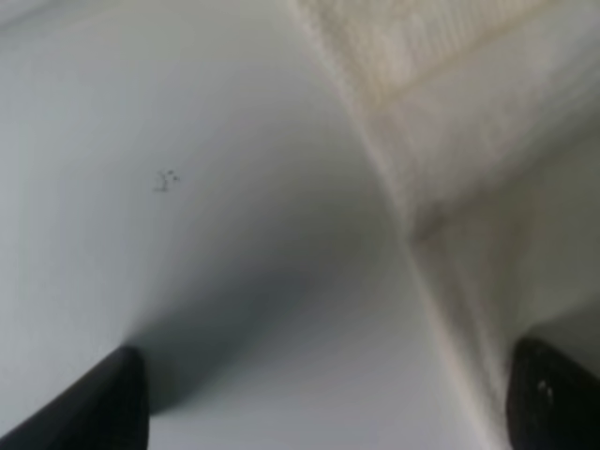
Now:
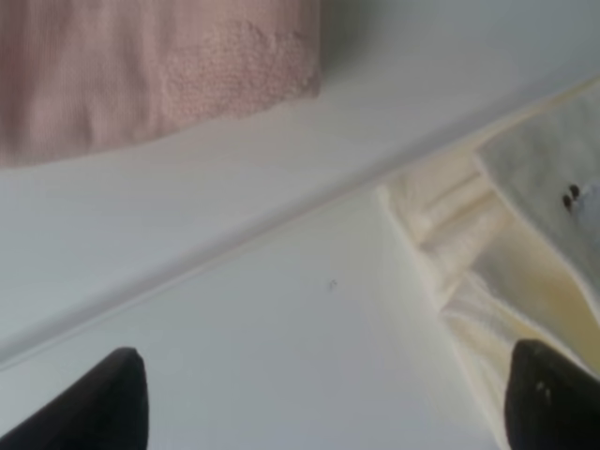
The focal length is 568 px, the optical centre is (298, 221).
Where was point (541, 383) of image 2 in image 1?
on the gripper
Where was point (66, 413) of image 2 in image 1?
on the gripper
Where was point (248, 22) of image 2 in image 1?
out of view
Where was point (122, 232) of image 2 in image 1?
out of view
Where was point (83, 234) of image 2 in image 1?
out of view
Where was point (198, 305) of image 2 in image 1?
out of view
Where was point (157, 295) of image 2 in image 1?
out of view
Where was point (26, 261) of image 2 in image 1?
out of view
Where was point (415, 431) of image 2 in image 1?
out of view
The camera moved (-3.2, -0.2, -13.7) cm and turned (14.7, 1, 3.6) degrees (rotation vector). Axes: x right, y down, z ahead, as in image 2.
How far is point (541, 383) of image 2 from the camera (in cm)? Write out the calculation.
Match in image 1: it moves with the camera, so can't triangulate
Depth by eye ≈ 9.5 cm
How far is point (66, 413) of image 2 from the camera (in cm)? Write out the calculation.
Match in image 1: it moves with the camera, so can't triangulate
Depth by eye ≈ 8.2 cm
